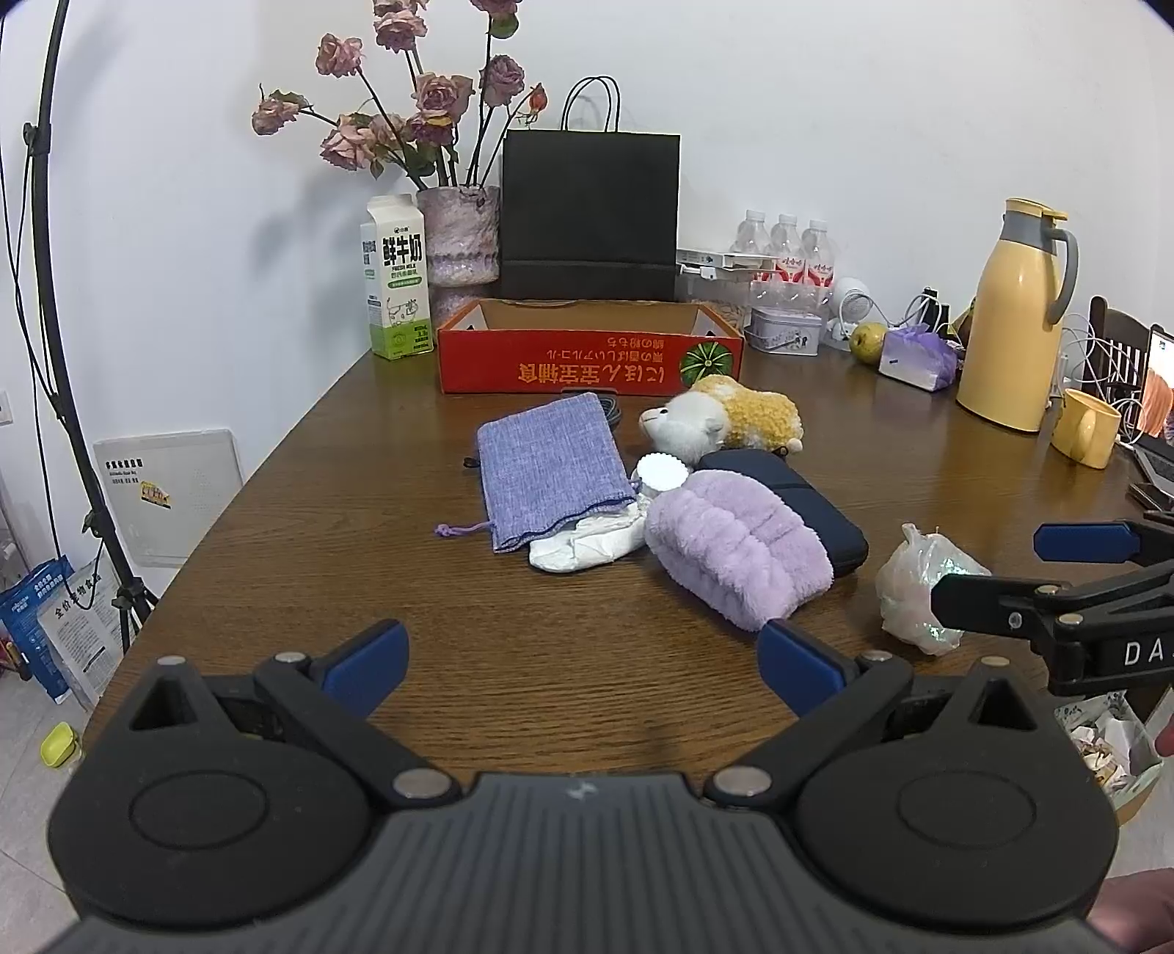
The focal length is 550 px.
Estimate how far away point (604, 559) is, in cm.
30.4
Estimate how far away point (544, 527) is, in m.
0.312
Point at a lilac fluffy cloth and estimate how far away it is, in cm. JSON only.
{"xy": [723, 534], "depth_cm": 25.7}
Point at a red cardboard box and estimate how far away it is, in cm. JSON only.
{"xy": [650, 349], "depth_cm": 54.6}
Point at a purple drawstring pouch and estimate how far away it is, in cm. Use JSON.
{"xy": [552, 468], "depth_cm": 37.0}
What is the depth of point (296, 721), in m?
0.070
